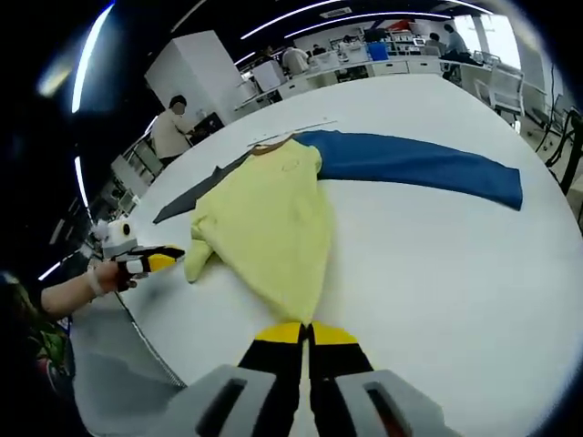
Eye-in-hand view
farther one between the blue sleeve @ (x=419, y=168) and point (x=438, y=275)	The blue sleeve @ (x=419, y=168)
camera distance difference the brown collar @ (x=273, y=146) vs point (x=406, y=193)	0.216 meters
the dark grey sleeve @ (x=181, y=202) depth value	0.496 meters
